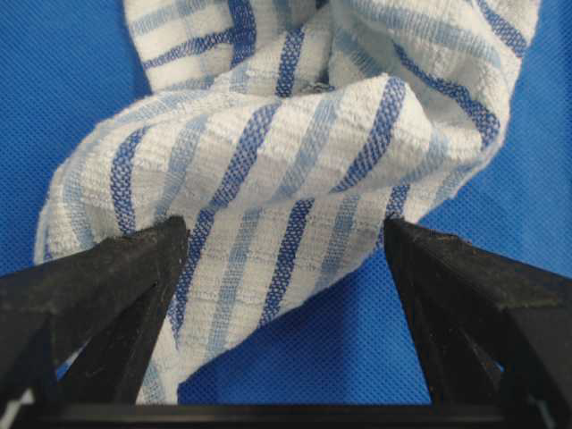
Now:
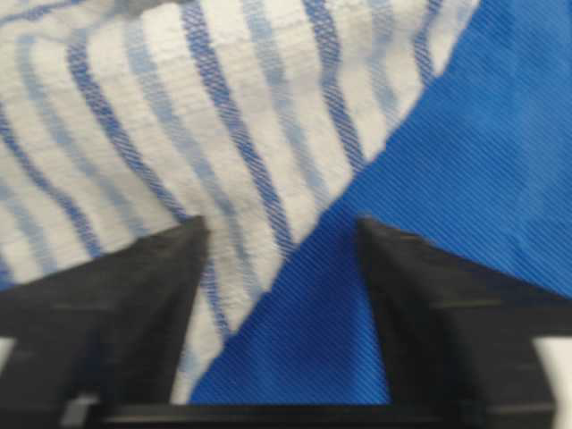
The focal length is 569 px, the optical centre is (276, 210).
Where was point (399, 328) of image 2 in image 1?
on the gripper
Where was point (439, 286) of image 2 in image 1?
on the gripper
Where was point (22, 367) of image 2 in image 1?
on the gripper
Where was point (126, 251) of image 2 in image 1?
on the gripper
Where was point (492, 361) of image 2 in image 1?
on the gripper
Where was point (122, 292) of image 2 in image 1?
on the gripper
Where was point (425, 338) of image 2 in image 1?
on the gripper
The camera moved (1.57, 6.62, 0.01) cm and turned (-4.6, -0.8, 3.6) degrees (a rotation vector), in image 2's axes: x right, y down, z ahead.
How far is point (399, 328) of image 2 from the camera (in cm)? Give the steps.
Same point in image 1: it moves with the camera, so can't triangulate
Estimated depth: about 13.1 cm
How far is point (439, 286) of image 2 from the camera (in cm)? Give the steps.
Same point in image 1: it moves with the camera, so can't triangulate
Estimated depth: about 10.4 cm
